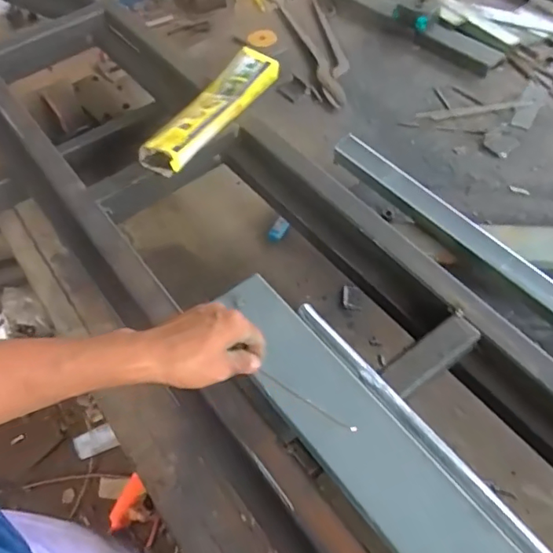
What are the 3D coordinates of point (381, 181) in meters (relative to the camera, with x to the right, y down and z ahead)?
(0.175, -0.159, 0.885)

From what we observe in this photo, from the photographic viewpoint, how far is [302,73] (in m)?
1.184

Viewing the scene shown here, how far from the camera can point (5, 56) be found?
1135 mm

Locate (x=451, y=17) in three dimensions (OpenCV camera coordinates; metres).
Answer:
(0.404, -0.598, 1.227)

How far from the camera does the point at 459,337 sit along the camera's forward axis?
2.089 feet

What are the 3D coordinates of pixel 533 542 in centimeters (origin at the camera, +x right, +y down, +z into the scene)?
(23.9, 24.7, 49.3)

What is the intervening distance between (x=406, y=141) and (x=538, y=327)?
17.48 inches

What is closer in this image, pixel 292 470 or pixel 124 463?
pixel 292 470

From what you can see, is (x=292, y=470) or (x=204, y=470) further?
(x=204, y=470)

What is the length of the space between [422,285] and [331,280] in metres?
0.189

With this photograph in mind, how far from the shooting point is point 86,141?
1040 mm

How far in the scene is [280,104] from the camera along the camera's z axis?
113.8 centimetres

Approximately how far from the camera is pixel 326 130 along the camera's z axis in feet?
3.507

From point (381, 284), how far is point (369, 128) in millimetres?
450

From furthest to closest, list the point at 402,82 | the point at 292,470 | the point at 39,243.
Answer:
the point at 402,82 → the point at 39,243 → the point at 292,470

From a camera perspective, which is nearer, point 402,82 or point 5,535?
point 5,535

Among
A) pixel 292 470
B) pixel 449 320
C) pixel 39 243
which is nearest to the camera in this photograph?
pixel 292 470

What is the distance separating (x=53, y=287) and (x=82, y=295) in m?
0.053

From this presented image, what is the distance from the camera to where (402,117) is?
1094mm

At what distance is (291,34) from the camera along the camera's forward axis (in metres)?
1.315

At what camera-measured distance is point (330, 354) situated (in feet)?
2.019

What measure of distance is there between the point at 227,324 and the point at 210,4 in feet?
8.128

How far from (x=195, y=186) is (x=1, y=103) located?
38.9 cm
